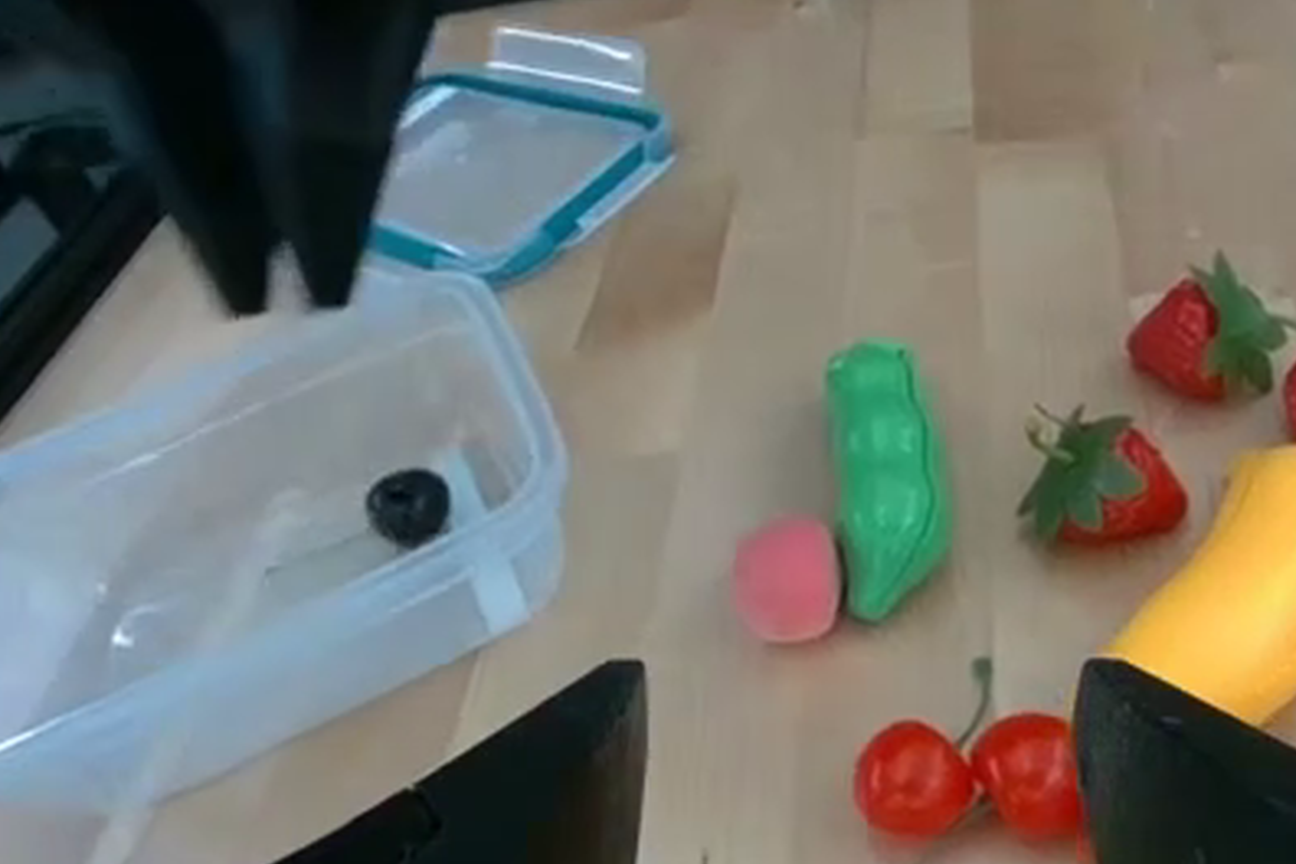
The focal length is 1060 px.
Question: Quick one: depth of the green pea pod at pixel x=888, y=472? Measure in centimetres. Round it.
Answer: roughly 27 centimetres

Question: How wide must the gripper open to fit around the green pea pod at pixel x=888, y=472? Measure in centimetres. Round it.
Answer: roughly 3 centimetres

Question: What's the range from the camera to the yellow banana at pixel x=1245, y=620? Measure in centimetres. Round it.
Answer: roughly 22 centimetres

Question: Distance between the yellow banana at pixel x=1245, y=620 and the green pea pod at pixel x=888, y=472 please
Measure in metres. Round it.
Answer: roughly 0.09 metres

